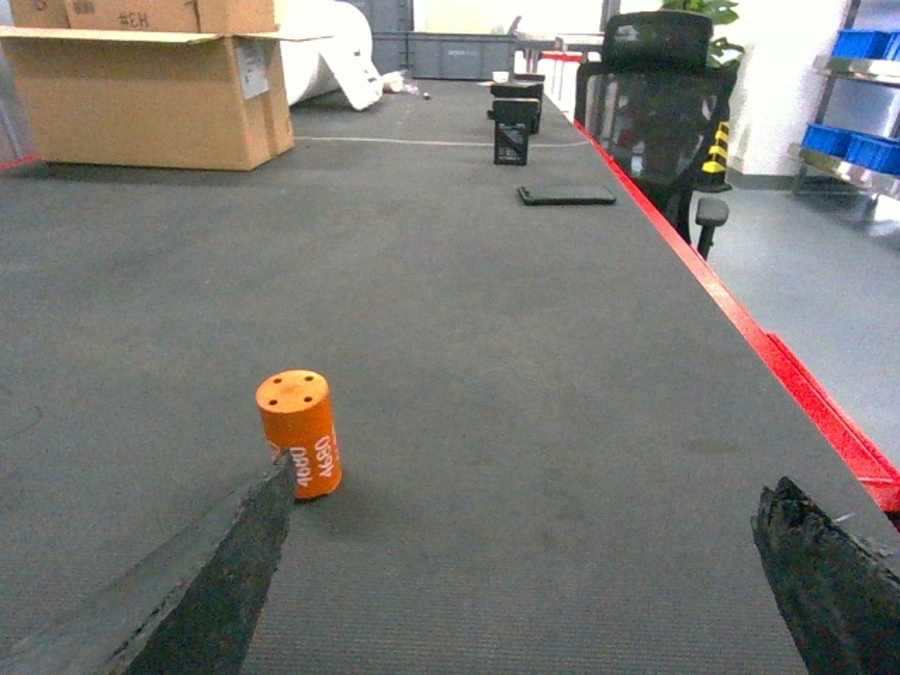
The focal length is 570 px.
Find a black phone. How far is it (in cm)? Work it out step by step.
Location: (536, 196)
Endpoints: (519, 195), (612, 195)
Size in pixels = 612 − 519 = 93 px
True size ≈ 16.7 cm
Depth = focal length × true size ÷ size in pixels = 570 × 16.7 ÷ 93 = 102.4 cm
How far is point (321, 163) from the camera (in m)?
1.218
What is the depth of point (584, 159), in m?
1.290
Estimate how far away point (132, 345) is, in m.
0.554
